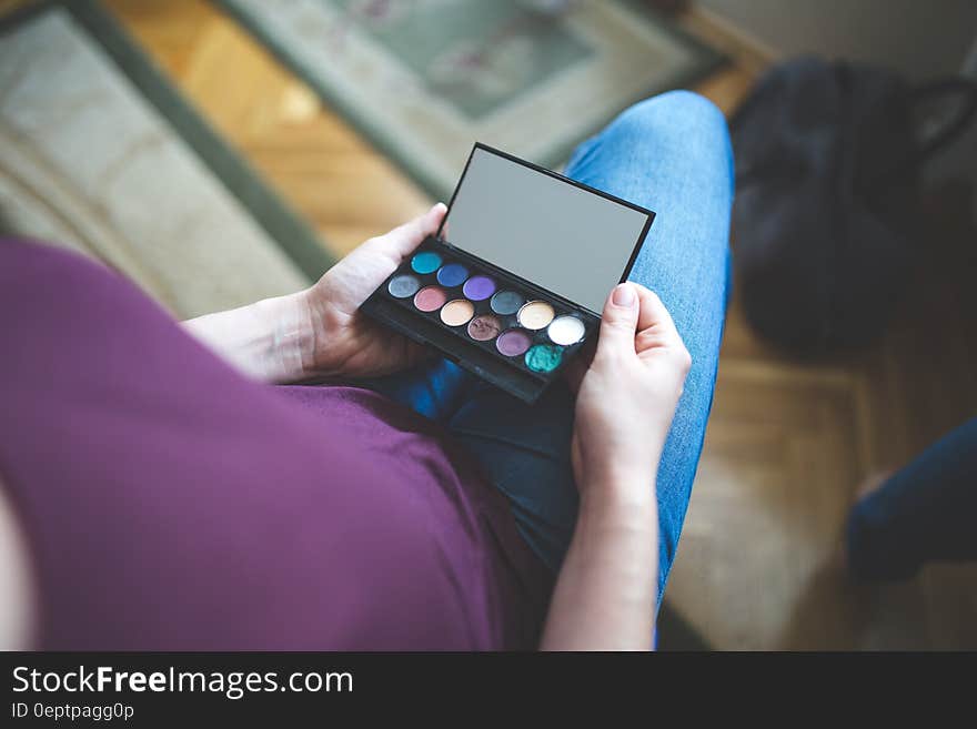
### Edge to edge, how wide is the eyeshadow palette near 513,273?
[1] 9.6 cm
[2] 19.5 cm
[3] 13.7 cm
[3] 13.7 cm

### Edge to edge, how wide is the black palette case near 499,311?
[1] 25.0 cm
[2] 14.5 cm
[2] 14.5 cm

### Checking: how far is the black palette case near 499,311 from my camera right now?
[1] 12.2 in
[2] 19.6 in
[2] 19.6 in

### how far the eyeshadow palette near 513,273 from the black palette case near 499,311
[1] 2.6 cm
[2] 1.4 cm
[1] 2.6 cm

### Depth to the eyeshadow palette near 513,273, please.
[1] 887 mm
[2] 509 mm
[2] 509 mm

